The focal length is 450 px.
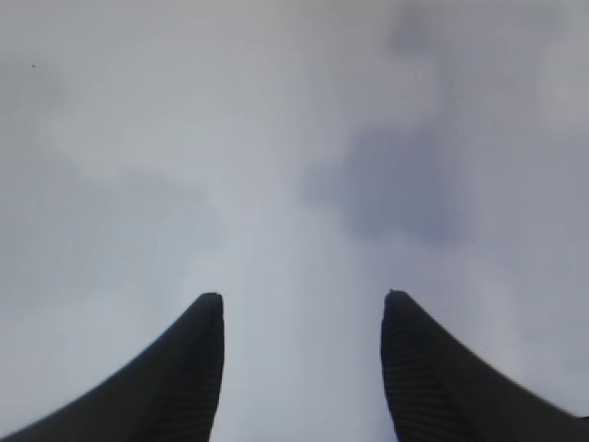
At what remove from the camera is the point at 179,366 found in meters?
0.082

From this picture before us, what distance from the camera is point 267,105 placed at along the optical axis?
271mm

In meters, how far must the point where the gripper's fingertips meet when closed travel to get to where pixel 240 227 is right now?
0.149

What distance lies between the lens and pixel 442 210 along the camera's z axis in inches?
10.50

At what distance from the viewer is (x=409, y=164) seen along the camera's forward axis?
0.882 ft

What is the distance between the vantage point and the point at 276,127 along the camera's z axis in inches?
10.63

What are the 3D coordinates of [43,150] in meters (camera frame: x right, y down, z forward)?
(-0.147, -0.032, 0.267)

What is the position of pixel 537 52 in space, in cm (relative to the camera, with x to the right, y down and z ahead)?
(14.7, -9.3, 27.7)

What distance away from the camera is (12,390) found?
0.256 m

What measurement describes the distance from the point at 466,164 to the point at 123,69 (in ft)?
0.693

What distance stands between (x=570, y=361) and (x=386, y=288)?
0.368 ft

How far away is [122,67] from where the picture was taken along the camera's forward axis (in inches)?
10.72

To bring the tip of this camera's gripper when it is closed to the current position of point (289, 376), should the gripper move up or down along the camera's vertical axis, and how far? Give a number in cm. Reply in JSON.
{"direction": "down", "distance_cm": 6.5}

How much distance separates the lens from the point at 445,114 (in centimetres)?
27.2

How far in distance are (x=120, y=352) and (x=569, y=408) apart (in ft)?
0.844

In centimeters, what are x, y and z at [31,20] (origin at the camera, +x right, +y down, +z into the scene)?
(-15.8, -11.1, 27.5)

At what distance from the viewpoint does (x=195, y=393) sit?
9.2 cm

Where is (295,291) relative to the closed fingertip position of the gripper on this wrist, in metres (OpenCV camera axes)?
(-0.002, 0.018, 0.141)

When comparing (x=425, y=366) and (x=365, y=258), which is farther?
(x=365, y=258)

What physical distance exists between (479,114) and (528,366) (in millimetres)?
149

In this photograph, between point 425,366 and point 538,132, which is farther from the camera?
point 538,132

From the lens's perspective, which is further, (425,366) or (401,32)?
(401,32)

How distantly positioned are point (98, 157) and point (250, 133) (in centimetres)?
9.0

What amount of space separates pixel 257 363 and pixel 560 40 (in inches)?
10.44

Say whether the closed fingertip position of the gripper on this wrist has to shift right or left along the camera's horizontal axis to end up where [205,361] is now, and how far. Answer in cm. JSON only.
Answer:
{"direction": "left", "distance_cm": 2.1}
